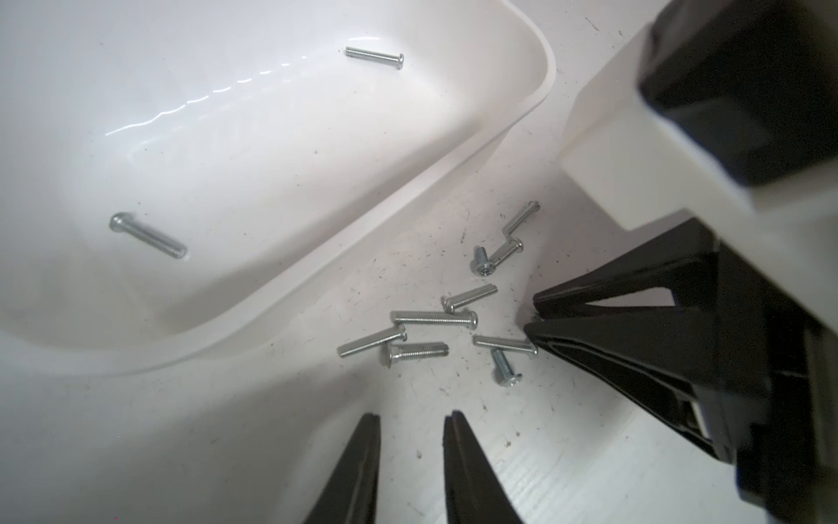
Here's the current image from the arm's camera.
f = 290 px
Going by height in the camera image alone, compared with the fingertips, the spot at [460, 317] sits higher.
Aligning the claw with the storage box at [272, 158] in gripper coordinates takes 8.4 cm left and 5.8 cm up.
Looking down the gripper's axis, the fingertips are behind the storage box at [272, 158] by 11.7 cm.
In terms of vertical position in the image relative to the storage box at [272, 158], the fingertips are further down.
